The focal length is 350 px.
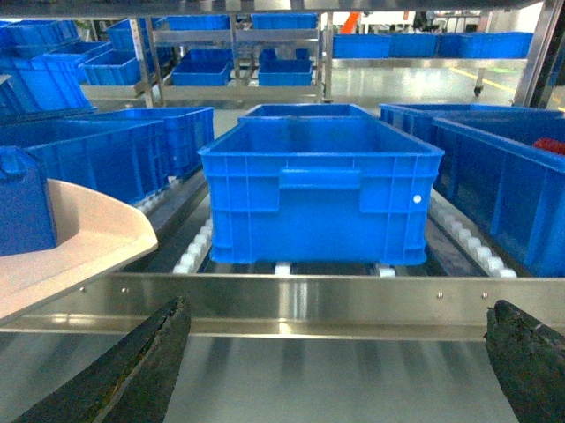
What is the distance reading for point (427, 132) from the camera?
0.874 meters

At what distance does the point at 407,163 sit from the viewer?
1.462ft

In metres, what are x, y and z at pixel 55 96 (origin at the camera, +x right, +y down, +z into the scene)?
(-0.744, -0.388, 1.105)

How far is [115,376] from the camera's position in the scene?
0.069m

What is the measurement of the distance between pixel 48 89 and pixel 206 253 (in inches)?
36.42

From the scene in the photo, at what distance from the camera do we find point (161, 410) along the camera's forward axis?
89 mm

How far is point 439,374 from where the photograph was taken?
73.1 centimetres

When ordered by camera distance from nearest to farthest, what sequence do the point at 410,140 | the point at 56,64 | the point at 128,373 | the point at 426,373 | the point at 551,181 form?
the point at 128,373
the point at 551,181
the point at 410,140
the point at 426,373
the point at 56,64

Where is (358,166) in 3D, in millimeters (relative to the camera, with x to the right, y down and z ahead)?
(88, -65, 447)

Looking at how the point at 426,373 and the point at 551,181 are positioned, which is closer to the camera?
the point at 551,181

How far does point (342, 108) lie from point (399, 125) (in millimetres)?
270

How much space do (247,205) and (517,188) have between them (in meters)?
0.390

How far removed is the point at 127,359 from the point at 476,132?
0.676 m

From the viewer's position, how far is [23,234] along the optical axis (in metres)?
0.304

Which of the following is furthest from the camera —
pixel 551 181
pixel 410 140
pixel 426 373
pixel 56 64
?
pixel 56 64

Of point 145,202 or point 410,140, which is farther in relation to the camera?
point 145,202

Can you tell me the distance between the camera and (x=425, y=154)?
0.439m

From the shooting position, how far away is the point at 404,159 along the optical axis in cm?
44.4

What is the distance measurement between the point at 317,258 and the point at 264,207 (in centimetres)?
10.8

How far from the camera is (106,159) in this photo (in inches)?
25.96

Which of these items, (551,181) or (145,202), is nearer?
(551,181)

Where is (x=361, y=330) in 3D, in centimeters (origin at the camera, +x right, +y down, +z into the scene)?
(9.2, 14.5, 45.0)

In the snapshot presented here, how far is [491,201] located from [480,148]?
9.9cm
